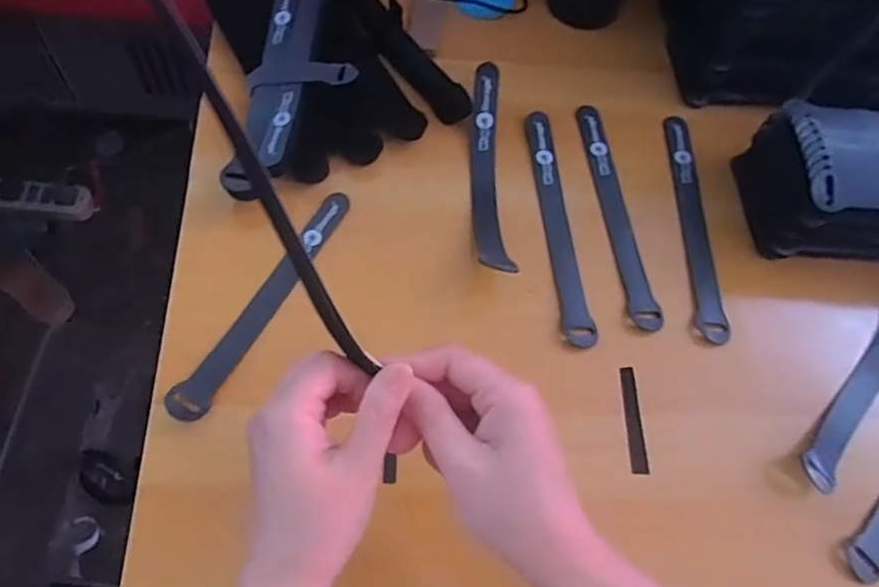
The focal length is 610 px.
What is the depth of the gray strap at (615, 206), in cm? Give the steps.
Edges: (579, 108), (651, 334)
Actual size ~ 18.2 cm
Size in the image = sqrt((651 - 579)**2 + (334 - 108)**2) = 237 px
Depth = focal length * actual size / size in the image = 610 * 18.2 / 237 = 46.8 cm
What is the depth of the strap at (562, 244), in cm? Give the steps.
Edges: (530, 114), (582, 349)
Actual size ~ 18.2 cm
Size in the image = sqrt((582 - 530)**2 + (349 - 114)**2) = 241 px
Depth = focal length * actual size / size in the image = 610 * 18.2 / 241 = 46.1 cm
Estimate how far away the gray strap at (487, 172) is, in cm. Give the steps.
Edges: (478, 67), (496, 271)
Actual size ~ 15.4 cm
Size in the image = sqrt((496 - 478)**2 + (271 - 67)**2) = 205 px
Depth = focal length * actual size / size in the image = 610 * 15.4 / 205 = 45.8 cm
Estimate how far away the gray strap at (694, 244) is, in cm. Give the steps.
Edges: (669, 116), (715, 345)
Actual size ~ 18.0 cm
Size in the image = sqrt((715 - 669)**2 + (345 - 116)**2) = 234 px
Depth = focal length * actual size / size in the image = 610 * 18.0 / 234 = 46.9 cm
